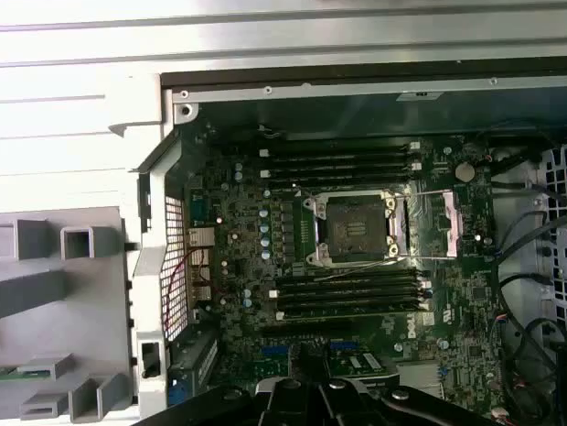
Query: What's the distance to pixel 267,274 from the camera position?
A: 36 centimeters B: 68 centimeters C: 19 centimeters
Result: A
Query: Estimate the true distance between pixel 223,52 and pixel 90,324.
A: 16 centimeters B: 32 centimeters C: 4 centimeters D: 8 centimeters
Result: B
Query: Let me know the depth of pixel 223,52.
A: 12 centimeters B: 39 centimeters C: 21 centimeters
Result: B
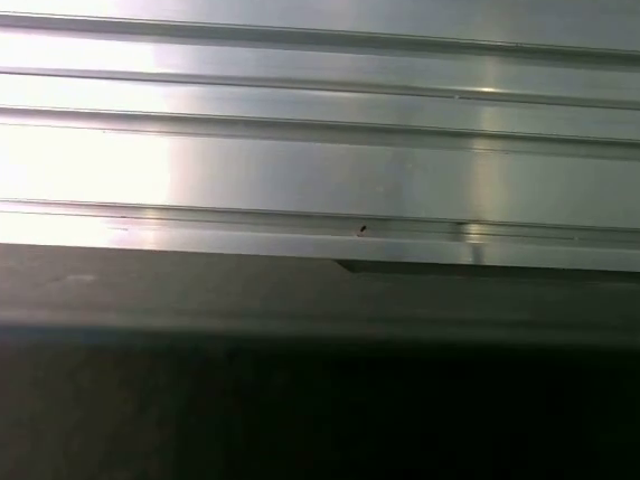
Query: What's the distance to pixel 224,45 from the camera position?
A: 10 centimeters B: 7 centimeters C: 13 centimeters D: 19 centimeters
Result: D
Query: Estimate the true distance between pixel 554,92 and pixel 634,41.
A: 4 centimeters B: 2 centimeters
Result: A
Query: Let me know the depth of pixel 194,220.
A: 11 centimeters B: 38 centimeters C: 21 centimeters D: 70 centimeters
Result: C
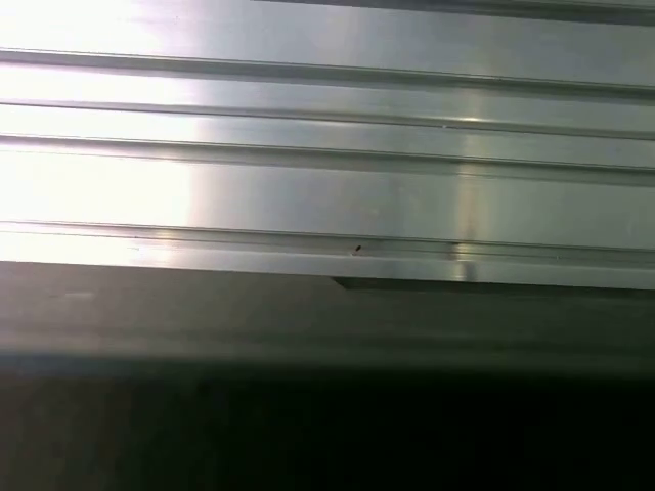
Query: What's the distance to pixel 578,87 from the camera position?
A: 3 centimeters B: 10 centimeters C: 5 centimeters D: 19 centimeters
Result: D
Query: Estimate the true distance between pixel 578,87 and pixel 151,20.
A: 20 centimeters B: 38 centimeters C: 11 centimeters
Result: A
Query: Let me know the depth of pixel 485,79.
A: 19 centimeters B: 11 centimeters C: 31 centimeters D: 52 centimeters
Result: A
